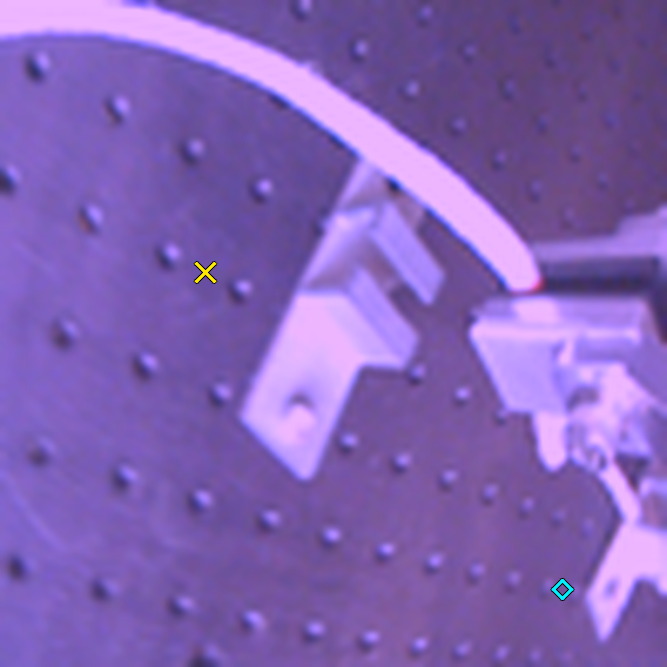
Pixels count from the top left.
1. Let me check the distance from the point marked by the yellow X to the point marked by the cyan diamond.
0.207 meters
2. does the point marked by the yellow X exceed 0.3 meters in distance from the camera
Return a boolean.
false
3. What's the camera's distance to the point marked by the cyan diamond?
0.313 meters
